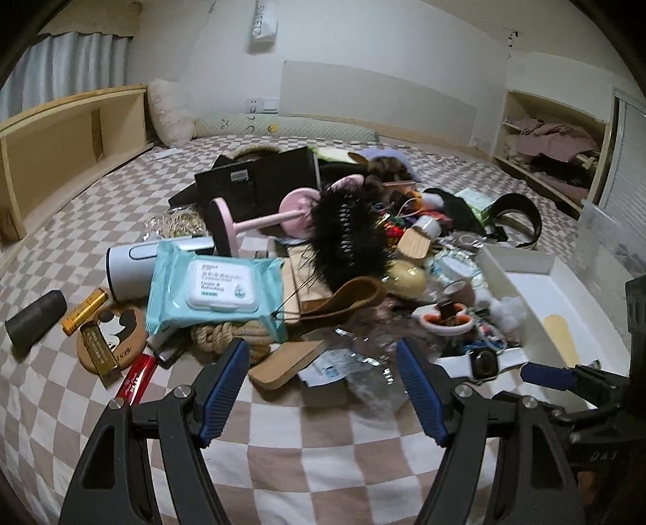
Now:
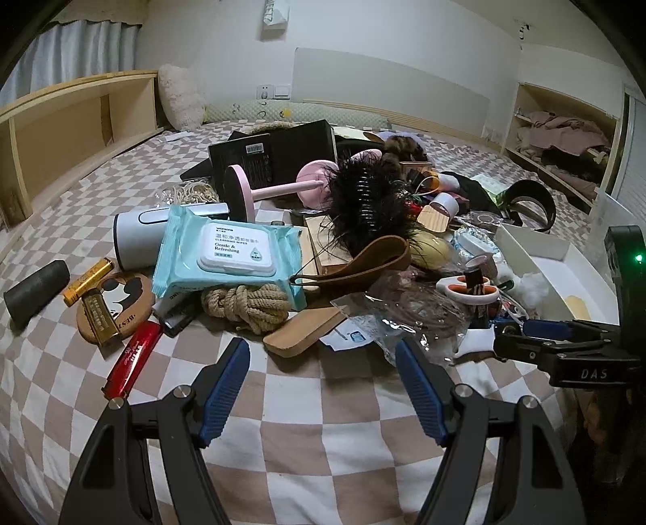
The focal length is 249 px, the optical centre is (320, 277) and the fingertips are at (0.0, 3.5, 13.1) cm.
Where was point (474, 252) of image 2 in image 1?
[453, 277]
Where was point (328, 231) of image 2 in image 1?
[309, 263]
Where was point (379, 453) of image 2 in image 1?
[352, 473]
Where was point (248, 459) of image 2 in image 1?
[236, 478]
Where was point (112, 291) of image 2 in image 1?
[108, 323]
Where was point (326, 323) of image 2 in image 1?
[307, 355]
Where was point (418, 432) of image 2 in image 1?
[388, 455]
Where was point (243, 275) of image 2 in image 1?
[228, 312]
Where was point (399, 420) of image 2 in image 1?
[371, 444]
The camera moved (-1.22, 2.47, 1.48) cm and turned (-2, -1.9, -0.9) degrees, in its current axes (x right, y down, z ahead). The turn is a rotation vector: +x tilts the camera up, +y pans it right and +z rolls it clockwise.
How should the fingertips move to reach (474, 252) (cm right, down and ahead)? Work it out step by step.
In image 1: (453, 277)
Lens distortion: too large to triangulate
Depth ≈ 27.3 cm
Right of the camera ≈ 19.7 cm
Down from the camera ≈ -3.1 cm
Offset = (right, down, depth) - fingertips = (19.7, -3.1, 27.3) - (0.0, 3.5, 13.1) = (19.7, -6.6, 14.2) cm
Would the fingertips close on that exact spot? no
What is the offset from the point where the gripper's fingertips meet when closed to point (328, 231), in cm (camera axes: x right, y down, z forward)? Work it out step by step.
In image 1: (309, 263)
Lens distortion: small
With the camera's turn undone = (309, 263) rotated by (2, 1.9, 0.9) degrees = (318, 254)
Shift in y = 254 - 231 = 23 px
Pixels from centre = 254 - 277 = -23 px
Depth = (focal length × move down - pixels from centre × move ahead) / shift = (249 × 2.47 - (-23) × 1.48) / 23 = (615.03 - (-34.04)) / 23 = 649.07 / 23 = 28.2 cm
Right of the camera = (x - centre x) × depth / focal length = (328 - 320) × 28.2 / 249 = 0.9 cm
Down from the camera = (y - centre y) × depth / focal length = (231 - 277) × 28.2 / 249 = -5.2 cm
Offset = (right, down, depth) - fingertips = (0.9, -5.2, 28.2) - (0.0, 3.5, 13.1) = (0.9, -8.7, 15.1) cm
Would the fingertips close on that exact spot? no
